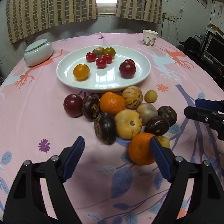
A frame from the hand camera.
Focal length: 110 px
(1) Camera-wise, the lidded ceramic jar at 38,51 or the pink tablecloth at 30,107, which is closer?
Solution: the pink tablecloth
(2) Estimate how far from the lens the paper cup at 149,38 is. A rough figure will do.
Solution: 37 cm
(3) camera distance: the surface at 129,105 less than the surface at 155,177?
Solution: no
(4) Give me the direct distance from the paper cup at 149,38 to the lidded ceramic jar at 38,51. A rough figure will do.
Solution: 47 cm
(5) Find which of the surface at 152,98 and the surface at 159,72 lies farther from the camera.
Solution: the surface at 159,72
